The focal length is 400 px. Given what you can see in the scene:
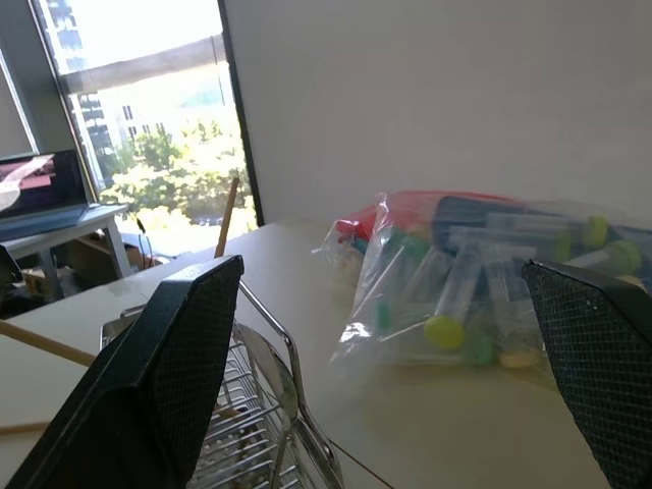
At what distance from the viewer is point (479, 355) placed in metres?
0.377

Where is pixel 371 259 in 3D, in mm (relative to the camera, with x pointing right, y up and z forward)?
(59, -17, 465)

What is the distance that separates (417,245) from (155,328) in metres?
0.404

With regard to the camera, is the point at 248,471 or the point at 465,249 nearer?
the point at 248,471

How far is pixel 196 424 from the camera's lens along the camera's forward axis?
0.071m

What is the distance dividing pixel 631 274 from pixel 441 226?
0.605ft

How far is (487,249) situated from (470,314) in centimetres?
7.9

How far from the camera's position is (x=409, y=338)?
37.4 centimetres

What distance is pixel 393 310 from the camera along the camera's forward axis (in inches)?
15.77

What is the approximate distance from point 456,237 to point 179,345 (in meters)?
0.405

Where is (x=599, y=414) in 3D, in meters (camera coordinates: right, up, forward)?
(0.052, -0.031, 0.073)

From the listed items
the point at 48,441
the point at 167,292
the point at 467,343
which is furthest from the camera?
the point at 467,343

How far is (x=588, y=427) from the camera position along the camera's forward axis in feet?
0.251

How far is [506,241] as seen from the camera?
415 millimetres

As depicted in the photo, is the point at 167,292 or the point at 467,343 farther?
the point at 467,343

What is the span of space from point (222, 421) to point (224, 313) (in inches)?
11.75

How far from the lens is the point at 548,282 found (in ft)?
0.296

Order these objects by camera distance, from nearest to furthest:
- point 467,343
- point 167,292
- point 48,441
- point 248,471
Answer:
point 48,441
point 167,292
point 248,471
point 467,343

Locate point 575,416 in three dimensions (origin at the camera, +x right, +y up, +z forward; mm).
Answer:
(52, -35, 80)

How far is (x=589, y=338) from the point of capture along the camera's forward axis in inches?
2.97

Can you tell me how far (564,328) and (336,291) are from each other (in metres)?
0.483

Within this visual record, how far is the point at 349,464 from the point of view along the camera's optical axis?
29.8 cm
